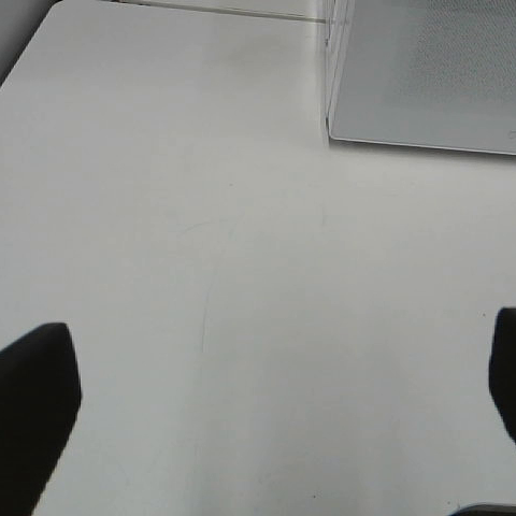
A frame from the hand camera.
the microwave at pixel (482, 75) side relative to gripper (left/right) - right
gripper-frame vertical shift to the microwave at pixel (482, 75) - up: 3.6 cm
